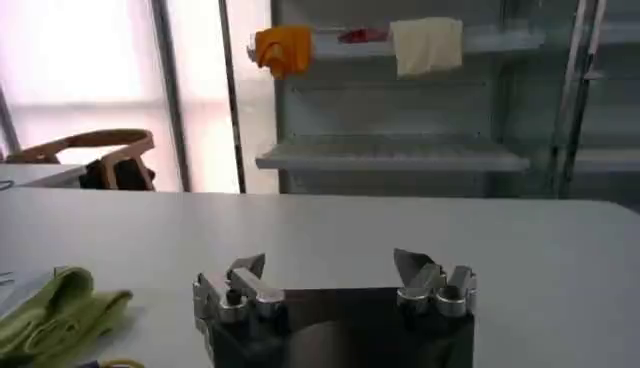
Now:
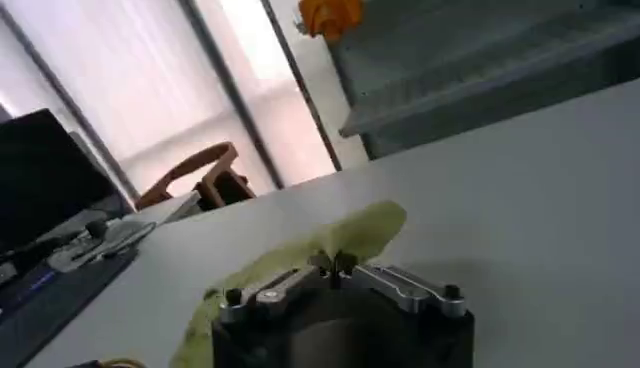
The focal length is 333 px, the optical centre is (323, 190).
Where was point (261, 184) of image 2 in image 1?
[168, 184]
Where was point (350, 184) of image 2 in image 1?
[229, 207]
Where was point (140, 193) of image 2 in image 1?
[22, 146]
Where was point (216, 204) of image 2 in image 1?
[106, 185]
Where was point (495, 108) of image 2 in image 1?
[399, 188]
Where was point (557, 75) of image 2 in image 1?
[452, 179]
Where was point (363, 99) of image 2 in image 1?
[291, 139]
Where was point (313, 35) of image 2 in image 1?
[260, 65]
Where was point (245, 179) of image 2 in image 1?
[152, 173]
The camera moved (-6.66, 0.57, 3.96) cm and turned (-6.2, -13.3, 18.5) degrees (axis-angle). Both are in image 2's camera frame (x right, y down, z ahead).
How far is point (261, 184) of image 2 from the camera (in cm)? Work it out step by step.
Match in image 1: (168, 184)
Lens distortion: small
Without the rotation = (168, 184) rotated by (6.2, 13.3, -18.5) degrees = (253, 184)
Parallax in x = 253 - 261 = -8 px, too small to triangulate
Depth ≈ 215.5 cm
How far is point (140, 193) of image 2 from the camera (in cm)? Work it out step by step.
Match in image 1: (22, 146)
Lens distortion: small
Without the rotation = (22, 146) rotated by (6.2, 13.3, -18.5) degrees = (134, 192)
Parallax in x = 134 - 140 = -6 px, too small to triangulate
Depth ≈ 250.0 cm
